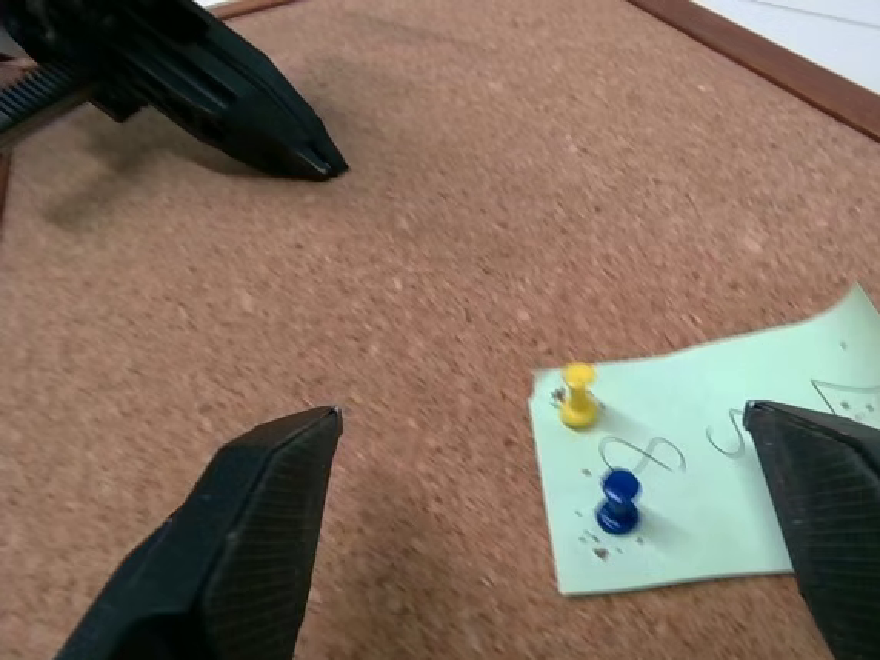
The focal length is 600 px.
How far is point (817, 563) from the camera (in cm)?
8.3
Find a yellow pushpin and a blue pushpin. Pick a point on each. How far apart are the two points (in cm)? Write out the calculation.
Yellow pushpin: at (579, 396), depth ≈ 12.1 cm
Blue pushpin: at (619, 500), depth ≈ 10.8 cm
Gap across the image ≈ 1.9 cm
Depth gap = 12.1 - 10.8 = 1.3 cm
Total distance = √(gap across the image² + depth gap²) = √(1.9² + 1.3²) = 2.3 cm
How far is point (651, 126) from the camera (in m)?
0.197
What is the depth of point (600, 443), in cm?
12.3
